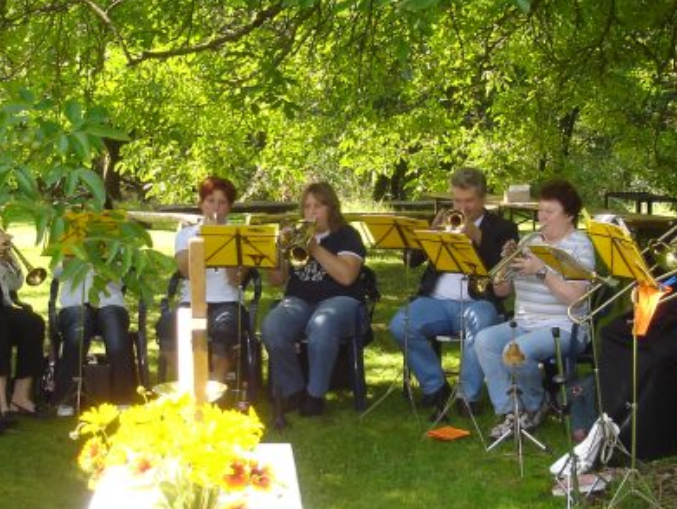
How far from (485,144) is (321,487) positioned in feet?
28.3

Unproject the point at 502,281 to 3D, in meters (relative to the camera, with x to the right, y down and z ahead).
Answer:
(1.00, 0.16, 8.18)

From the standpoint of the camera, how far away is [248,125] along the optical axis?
1420 centimetres

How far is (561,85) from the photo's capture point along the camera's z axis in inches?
507

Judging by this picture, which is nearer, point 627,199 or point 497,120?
point 497,120

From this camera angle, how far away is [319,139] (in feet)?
50.6

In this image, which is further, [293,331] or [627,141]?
[627,141]

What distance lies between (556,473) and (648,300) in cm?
136

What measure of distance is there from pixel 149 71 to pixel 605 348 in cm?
743

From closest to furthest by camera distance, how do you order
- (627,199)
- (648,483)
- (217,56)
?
(648,483) < (217,56) < (627,199)

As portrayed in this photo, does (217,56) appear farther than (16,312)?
Yes

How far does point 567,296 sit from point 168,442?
14.0 ft

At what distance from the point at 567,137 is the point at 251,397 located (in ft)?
28.9

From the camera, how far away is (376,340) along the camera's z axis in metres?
11.8

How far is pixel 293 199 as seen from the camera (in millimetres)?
18314

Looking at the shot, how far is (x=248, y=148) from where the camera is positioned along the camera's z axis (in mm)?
15395

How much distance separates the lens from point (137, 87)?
13382 millimetres

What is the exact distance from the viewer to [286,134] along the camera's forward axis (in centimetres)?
1566

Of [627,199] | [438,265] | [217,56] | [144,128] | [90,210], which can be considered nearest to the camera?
[90,210]

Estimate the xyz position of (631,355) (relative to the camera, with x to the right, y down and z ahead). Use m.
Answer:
(1.62, 0.56, 7.48)

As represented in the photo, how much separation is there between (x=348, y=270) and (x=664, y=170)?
6.91 m

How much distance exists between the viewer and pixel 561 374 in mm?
7674

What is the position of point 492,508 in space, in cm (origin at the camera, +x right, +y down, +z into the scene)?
(77, 127, 678)
